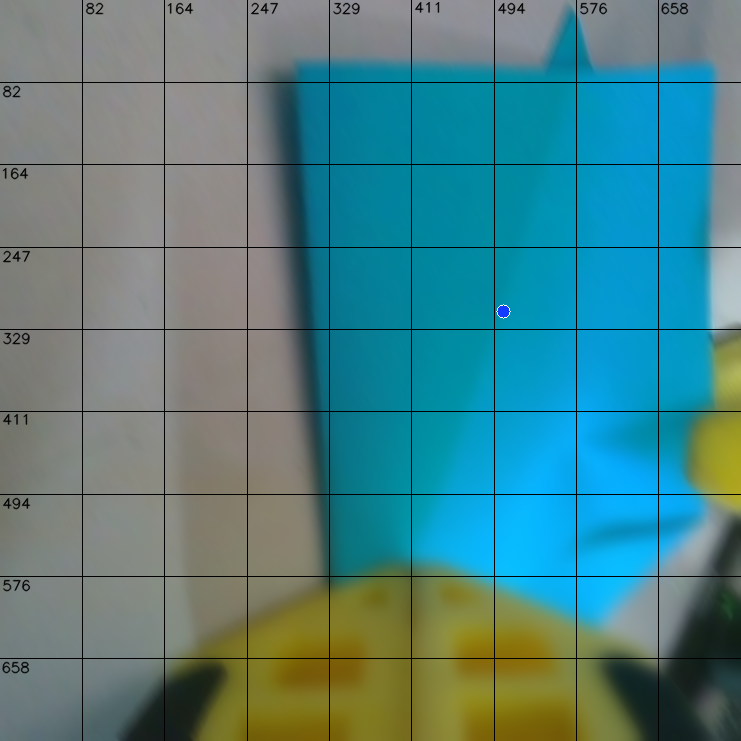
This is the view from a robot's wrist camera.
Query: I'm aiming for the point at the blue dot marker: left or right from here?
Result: Right, no doubt.
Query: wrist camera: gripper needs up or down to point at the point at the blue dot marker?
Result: Up in the wrist-cam view.
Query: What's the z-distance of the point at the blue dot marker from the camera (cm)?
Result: 9.5 cm, roughly.
